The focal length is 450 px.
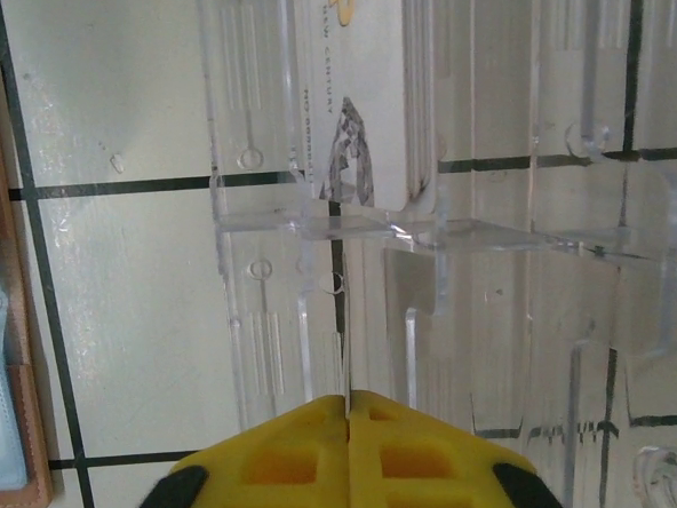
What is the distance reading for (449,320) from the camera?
160mm

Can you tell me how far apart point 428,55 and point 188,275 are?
109mm

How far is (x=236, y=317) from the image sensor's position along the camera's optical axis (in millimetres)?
158

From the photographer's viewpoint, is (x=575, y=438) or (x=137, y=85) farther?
(x=575, y=438)

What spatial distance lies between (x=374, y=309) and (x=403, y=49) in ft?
0.32

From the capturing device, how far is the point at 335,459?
0.07 meters

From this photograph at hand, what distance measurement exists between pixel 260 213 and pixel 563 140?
104 mm

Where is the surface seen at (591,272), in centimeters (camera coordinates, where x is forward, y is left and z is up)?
(15.8, -8.9, -0.7)

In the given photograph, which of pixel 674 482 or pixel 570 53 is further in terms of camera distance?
pixel 674 482

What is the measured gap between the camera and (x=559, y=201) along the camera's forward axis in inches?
6.03

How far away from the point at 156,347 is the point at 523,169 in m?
0.14

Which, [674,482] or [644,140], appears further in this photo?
[674,482]

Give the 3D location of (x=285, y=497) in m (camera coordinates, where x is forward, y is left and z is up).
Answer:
(0.058, 0.007, -0.031)

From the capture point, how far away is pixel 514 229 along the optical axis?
154 millimetres

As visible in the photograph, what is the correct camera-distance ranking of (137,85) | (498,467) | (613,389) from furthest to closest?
(613,389)
(137,85)
(498,467)

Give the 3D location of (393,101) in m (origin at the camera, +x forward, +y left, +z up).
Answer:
(0.085, -0.010, 0.029)

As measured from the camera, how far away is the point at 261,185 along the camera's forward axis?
0.15m

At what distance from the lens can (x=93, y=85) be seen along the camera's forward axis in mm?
141

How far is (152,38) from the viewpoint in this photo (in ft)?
0.46

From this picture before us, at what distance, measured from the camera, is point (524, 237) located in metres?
0.15

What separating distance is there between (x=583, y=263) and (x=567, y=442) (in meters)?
0.07

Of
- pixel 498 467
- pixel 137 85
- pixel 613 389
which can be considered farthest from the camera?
pixel 613 389

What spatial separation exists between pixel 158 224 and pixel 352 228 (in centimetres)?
6.5
